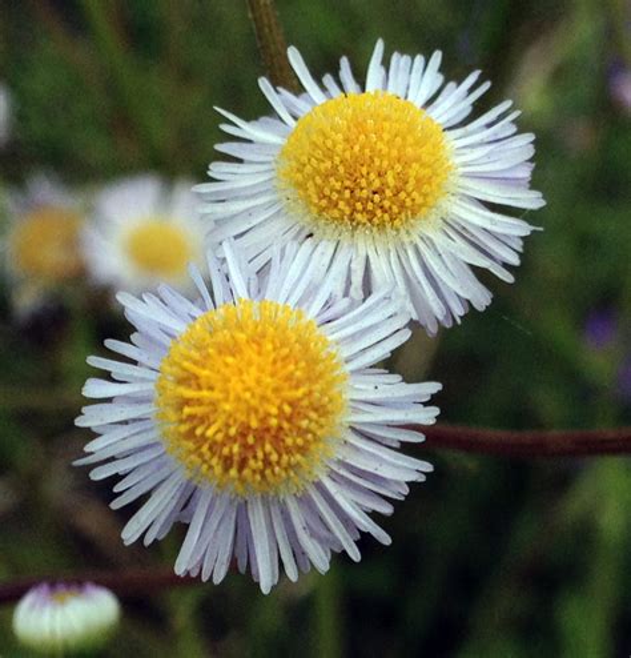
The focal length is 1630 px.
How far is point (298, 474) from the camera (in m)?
0.08
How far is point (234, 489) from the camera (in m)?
0.08
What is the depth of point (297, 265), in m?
0.09
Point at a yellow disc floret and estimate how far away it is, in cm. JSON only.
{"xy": [252, 398], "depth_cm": 8.2}
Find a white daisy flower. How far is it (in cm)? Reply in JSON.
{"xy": [257, 417], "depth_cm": 8.2}
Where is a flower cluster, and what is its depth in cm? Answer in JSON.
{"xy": [300, 312], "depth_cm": 8.5}
